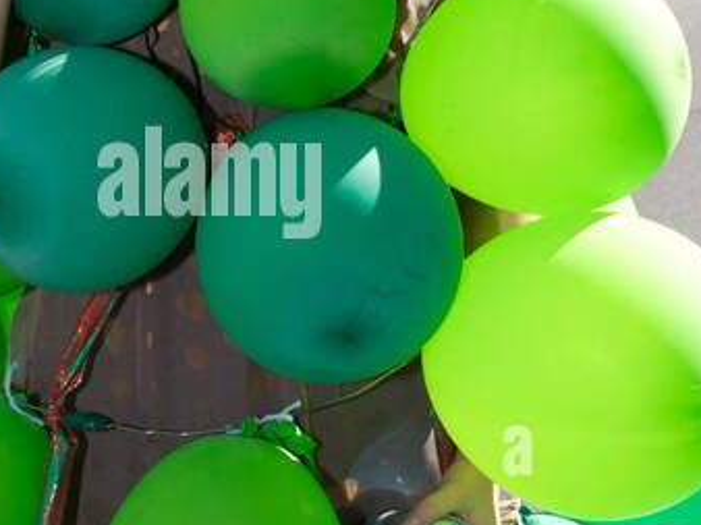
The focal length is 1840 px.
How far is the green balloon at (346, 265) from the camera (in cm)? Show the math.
Endpoints: (329, 109), (329, 386)
True span ≈ 24.0 cm
Span in the image = 386 - 109 = 277 px
Distance = focal length * true span / span in the image = 1840 * 24.0 / 277 = 159.4 cm
